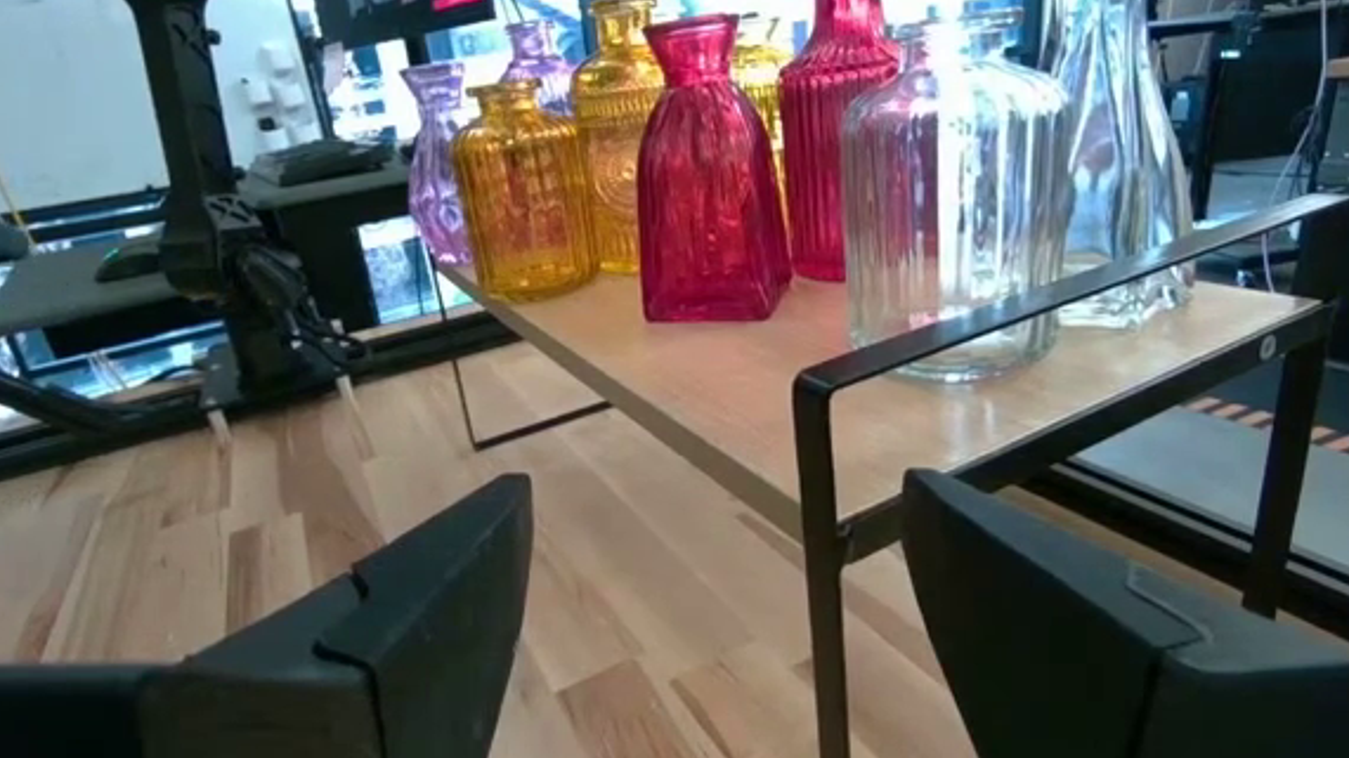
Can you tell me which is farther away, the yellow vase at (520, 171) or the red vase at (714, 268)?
the yellow vase

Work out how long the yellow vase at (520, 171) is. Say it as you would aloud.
ten centimetres

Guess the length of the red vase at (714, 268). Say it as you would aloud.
eleven centimetres

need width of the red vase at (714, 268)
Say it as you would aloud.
five centimetres

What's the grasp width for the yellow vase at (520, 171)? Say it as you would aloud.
six centimetres

